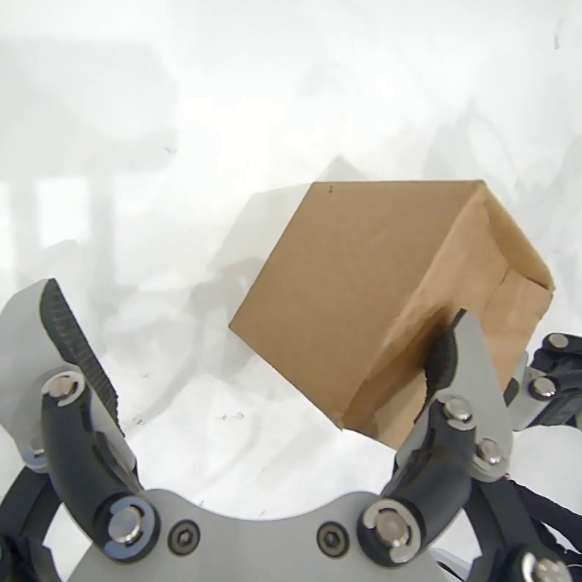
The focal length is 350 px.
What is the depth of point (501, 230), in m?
0.116
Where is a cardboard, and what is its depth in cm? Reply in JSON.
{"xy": [372, 268], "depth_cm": 12.1}
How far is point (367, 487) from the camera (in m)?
0.254
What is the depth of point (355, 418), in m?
0.109
